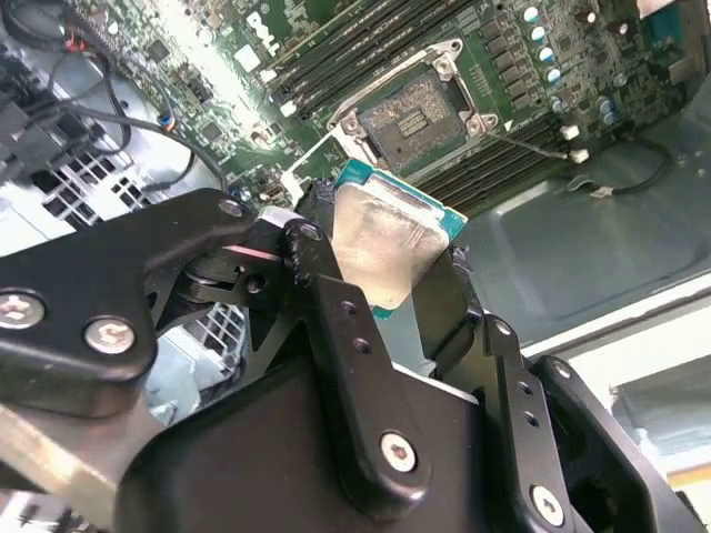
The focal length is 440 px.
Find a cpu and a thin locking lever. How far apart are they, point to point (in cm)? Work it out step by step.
Cpu: pixel (383, 238), depth: about 14.6 cm
Thin locking lever: pixel (547, 151), depth: about 31.1 cm
Gap across the image: about 14.6 cm
Depth gap = 31.1 - 14.6 = 16.5 cm
Straight-line distance = sqrt(gap across the image^2 + depth gap^2) = sqrt(14.6^2 + 16.5^2) = 22.0 cm
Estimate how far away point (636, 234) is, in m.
0.247
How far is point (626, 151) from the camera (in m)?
0.297
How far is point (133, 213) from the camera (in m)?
0.085
